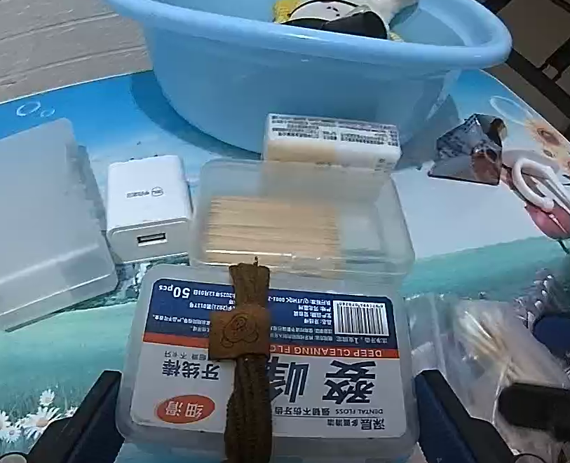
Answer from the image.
(1) the depth at the dental floss box at pixel (x=275, y=361)? (Unit: centimeters)
Solution: roughly 10.7cm
(2) I need to know: is the spot at pixel (x=507, y=94) nearer the camera than the spot at pixel (x=289, y=13) is?
Solution: no
(3) Depth reading at the plush toy? (Unit: centimeters)
Solution: roughly 29.1cm
(4) What depth would a depth sensor at the camera report for the blue basin at pixel (x=296, y=36)? (Unit: centimeters)
Solution: roughly 15.2cm
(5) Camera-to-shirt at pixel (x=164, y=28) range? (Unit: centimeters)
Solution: I can't see the shirt here.
